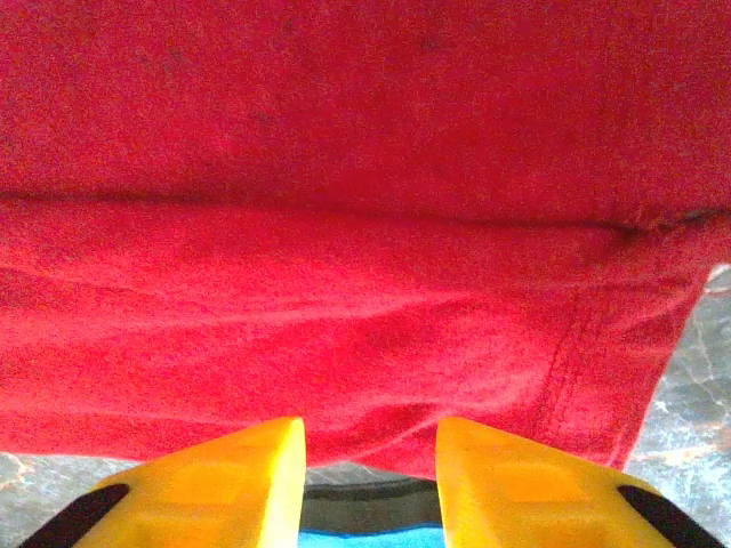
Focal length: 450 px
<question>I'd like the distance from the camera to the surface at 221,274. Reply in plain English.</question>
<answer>Roughly 11.4 centimetres from the viewpoint.</answer>
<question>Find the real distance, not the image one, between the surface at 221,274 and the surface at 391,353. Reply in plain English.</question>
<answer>Just about 5.3 centimetres.</answer>
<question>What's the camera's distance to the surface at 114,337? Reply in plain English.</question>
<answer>14.3 centimetres.</answer>
